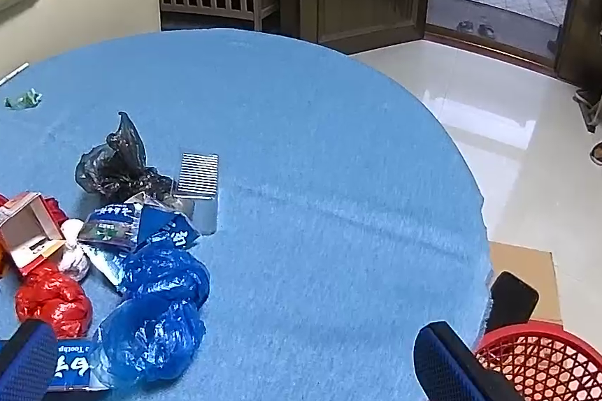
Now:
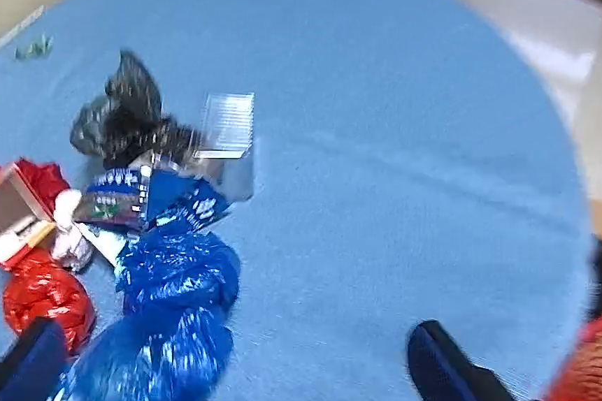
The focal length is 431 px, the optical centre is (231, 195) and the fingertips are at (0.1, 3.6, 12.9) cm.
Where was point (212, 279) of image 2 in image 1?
[192, 281]
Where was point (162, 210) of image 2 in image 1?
[152, 234]
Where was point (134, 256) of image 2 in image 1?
[134, 263]
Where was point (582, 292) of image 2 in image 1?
[482, 307]
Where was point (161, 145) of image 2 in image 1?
[146, 188]
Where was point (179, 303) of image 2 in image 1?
[168, 295]
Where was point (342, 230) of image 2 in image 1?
[285, 258]
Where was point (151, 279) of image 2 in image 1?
[149, 277]
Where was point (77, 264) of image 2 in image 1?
[78, 276]
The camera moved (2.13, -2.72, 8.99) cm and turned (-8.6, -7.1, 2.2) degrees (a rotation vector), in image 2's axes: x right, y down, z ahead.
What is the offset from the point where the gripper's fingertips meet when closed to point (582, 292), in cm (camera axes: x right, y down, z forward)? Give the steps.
Same point in image 1: (482, 307)
Lens distortion: too large to triangulate
Estimated depth ≈ 20.2 cm
Right of the camera ≈ 22.5 cm
Down from the camera ≈ 6.2 cm
From the fingertips = (right, down, depth) - fingertips = (22.5, 6.2, 20.2) - (0.1, 3.6, 12.9) = (22.4, 2.6, 7.3) cm
Is that point where the fingertips would close? no
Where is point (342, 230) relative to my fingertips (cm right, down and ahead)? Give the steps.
Same point in image 1: (285, 258)
Lens distortion: small
With the camera's turn undone = (285, 258) rotated by (8.6, 7.1, -2.2) degrees = (341, 190)
Parallax in y = 190 - 230 = -40 px
Pixels from centre = 190 - 195 = -5 px
Depth = (focal length × move down - pixels from centre × move ahead) / parallax = (431 × (-2.72) - (-5) × 8.99) / (-40) = (-1172.32 - (-44.95)) / (-40) = -1127.37 / (-40) = 28.2 cm
Right of the camera ≈ 7.5 cm
Down from the camera ≈ 2.4 cm
From the fingertips = (right, down, depth) - fingertips = (7.5, 2.4, 28.2) - (0.1, 3.6, 12.9) = (7.4, -1.2, 15.3) cm
Is that point where the fingertips would close? no
